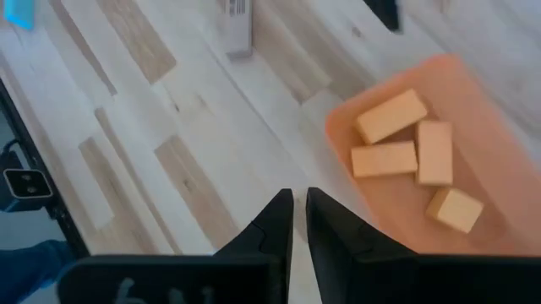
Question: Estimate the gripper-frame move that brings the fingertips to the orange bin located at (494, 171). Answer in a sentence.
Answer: Using the gripper's own axes, the move from the fingertips to the orange bin located at (494, 171) is 8.2 inches to the right, 2.1 inches down and 5.9 inches forward.

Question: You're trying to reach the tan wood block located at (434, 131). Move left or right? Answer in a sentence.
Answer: The side of the gripper that the tan wood block located at (434, 131) is on is the right.

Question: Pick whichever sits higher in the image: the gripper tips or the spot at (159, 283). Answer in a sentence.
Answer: The gripper tips are higher in the image.

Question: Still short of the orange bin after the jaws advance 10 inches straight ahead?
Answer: no

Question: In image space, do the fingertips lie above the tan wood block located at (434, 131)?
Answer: No.

